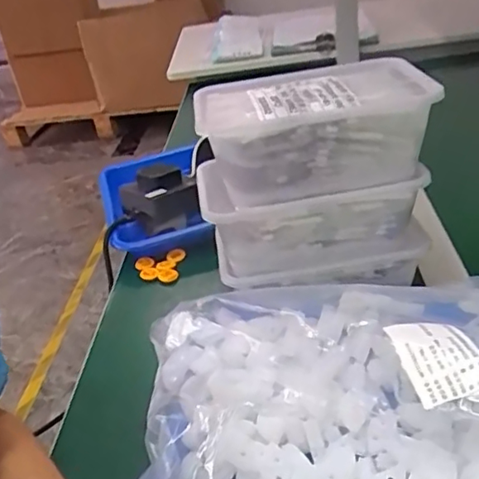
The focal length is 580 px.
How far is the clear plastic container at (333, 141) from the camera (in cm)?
44.4
